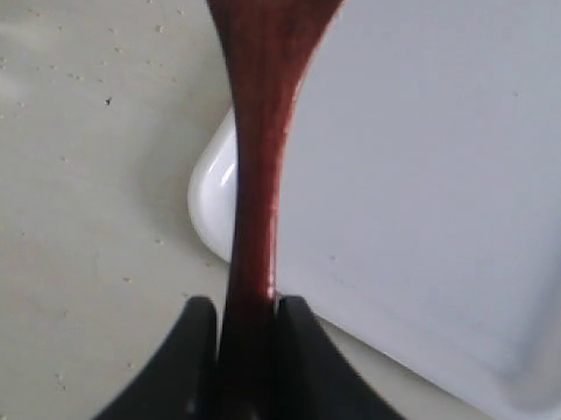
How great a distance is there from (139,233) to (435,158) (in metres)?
0.148

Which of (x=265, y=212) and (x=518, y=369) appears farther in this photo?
(x=518, y=369)

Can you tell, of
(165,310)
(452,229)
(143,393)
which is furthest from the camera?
(452,229)

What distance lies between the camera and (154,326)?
0.258 meters

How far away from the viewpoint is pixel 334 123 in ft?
0.933

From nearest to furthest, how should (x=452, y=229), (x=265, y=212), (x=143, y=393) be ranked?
1. (x=143, y=393)
2. (x=265, y=212)
3. (x=452, y=229)

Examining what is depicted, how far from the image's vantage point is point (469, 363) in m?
0.271

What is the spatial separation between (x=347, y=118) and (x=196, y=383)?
0.715ft

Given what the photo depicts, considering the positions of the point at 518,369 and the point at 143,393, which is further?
the point at 518,369

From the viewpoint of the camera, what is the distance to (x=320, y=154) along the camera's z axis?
0.921 ft

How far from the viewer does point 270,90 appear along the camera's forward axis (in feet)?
0.337

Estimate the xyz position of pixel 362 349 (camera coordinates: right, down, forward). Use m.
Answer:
(0.037, 0.063, 0.267)

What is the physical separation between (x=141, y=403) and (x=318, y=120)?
0.723 ft

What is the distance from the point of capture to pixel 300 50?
104 mm

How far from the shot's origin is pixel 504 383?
0.889 ft

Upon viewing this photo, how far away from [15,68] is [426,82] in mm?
203

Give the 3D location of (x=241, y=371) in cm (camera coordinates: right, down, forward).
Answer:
(-0.7, 2.8, 10.2)

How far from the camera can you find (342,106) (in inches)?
11.27

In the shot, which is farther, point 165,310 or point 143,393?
point 165,310

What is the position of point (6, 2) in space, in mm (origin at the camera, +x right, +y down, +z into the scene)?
(-136, -103, 276)

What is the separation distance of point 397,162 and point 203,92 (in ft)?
0.333

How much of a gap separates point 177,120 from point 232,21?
0.179m

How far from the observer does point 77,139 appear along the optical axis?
0.268m
